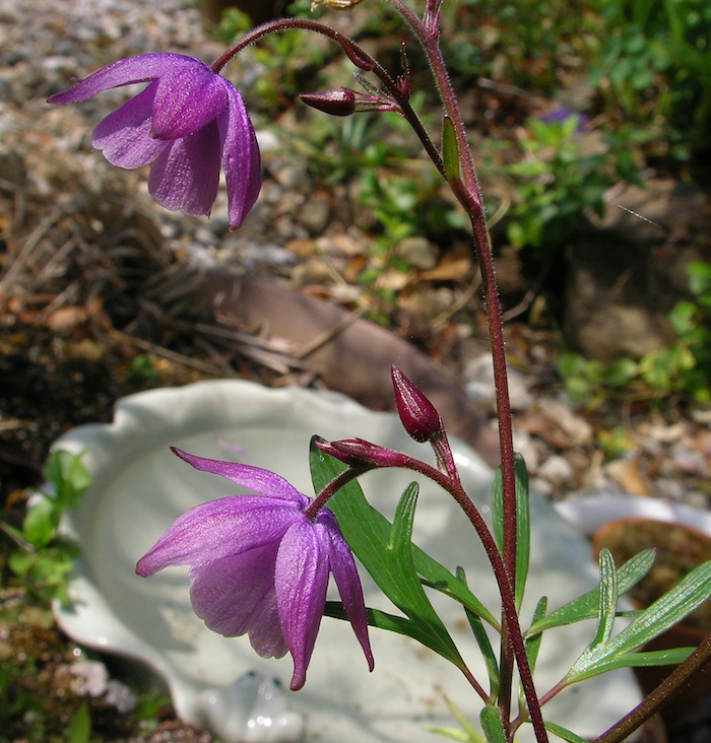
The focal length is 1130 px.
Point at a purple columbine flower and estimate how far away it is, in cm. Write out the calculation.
Location: (262, 564)
Endpoints: (175, 451), (372, 660)
Size in the image = √((372 − 175)² + (660 − 451)²) = 287 px
Actual size ≈ 3.6 cm
Depth = focal length × actual size / size in the image = 1130 × 3.6 / 287 = 14.2 cm
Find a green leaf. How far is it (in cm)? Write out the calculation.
Location: (388, 555)
Endpoints: (315, 448), (457, 667)
Size in the image = √((457 − 315)² + (667 − 448)²) = 261 px
Actual size ≈ 3.7 cm
Depth = focal length × actual size / size in the image = 1130 × 3.7 / 261 = 16.0 cm
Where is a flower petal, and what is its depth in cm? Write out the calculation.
Location: (301, 590)
Endpoints: (297, 689), (305, 517)
Size in the image = √((305 − 297)² + (689 − 517)²) = 172 px
Actual size ≈ 2.1 cm
Depth = focal length × actual size / size in the image = 1130 × 2.1 / 172 = 13.8 cm
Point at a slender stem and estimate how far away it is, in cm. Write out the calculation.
Location: (352, 57)
Endpoints: (257, 26), (442, 160)
Size in the image = √((442 − 257)² + (160 − 26)²) = 228 px
Actual size ≈ 3.0 cm
Depth = focal length × actual size / size in the image = 1130 × 3.0 / 228 = 14.9 cm
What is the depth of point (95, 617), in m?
0.239
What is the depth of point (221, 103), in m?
0.153
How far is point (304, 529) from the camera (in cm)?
14.2
